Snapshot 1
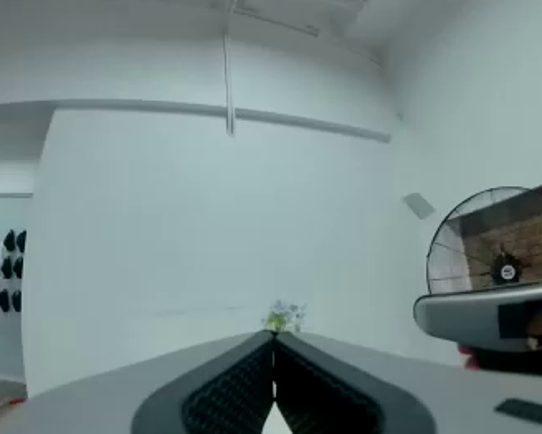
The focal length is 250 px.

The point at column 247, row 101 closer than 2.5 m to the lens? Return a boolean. True
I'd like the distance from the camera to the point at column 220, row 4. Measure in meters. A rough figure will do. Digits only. 1.7
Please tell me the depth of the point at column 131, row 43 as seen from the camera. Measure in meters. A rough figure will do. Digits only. 1.3
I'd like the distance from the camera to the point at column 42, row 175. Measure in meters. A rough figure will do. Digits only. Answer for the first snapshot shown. 1.0
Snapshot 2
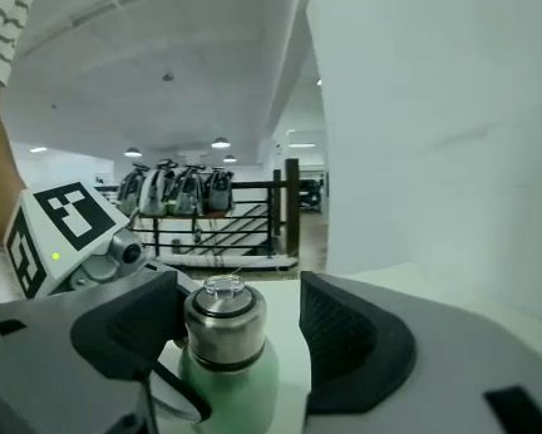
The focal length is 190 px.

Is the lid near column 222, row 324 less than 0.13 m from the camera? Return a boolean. True
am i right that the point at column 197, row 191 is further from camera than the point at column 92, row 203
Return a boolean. True
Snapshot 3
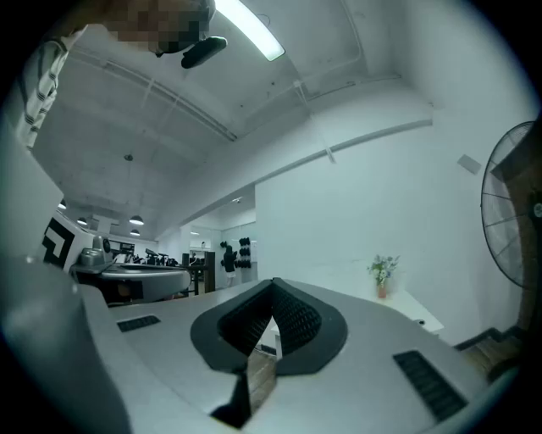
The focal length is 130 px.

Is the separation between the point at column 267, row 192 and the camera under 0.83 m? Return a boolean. False
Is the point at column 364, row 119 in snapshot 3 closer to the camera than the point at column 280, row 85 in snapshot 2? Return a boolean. True
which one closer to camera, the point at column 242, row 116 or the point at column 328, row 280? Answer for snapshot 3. point at column 328, row 280
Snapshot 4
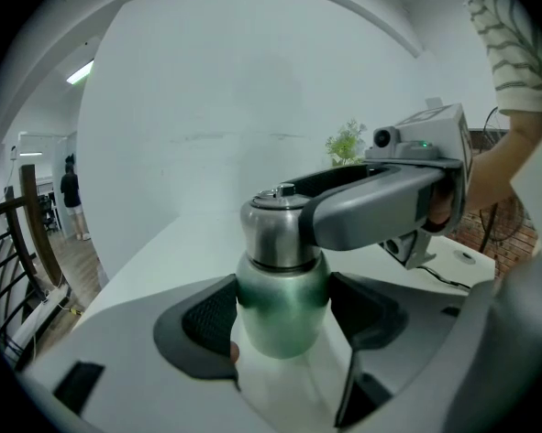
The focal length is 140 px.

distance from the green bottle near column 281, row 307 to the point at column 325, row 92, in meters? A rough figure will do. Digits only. 0.7
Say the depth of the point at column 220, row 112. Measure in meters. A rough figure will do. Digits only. 0.4
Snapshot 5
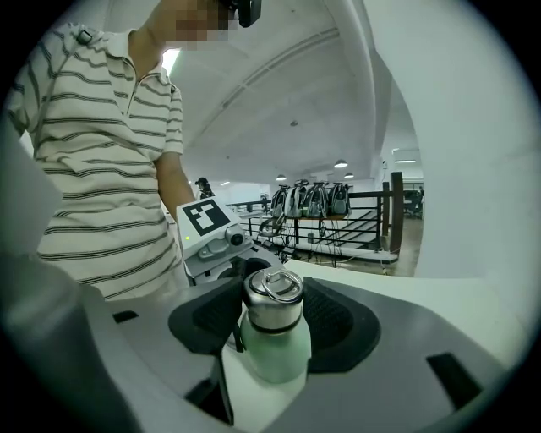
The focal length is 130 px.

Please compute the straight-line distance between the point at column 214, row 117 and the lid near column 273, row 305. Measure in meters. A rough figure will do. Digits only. 3.7
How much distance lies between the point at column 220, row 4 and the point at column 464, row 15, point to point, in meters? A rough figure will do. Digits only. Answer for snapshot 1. 1.9
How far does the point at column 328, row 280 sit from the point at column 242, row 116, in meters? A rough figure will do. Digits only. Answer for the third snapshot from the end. 2.8
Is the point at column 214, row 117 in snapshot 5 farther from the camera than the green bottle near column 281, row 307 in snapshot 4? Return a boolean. True
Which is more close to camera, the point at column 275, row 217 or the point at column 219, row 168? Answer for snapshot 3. point at column 275, row 217
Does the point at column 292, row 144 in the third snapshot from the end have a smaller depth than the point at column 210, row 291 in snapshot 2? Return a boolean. False
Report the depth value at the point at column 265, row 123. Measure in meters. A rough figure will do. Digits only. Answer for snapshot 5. 2.8
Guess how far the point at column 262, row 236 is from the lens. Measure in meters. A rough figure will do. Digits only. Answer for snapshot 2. 2.5
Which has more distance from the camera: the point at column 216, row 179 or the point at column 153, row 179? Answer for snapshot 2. point at column 216, row 179
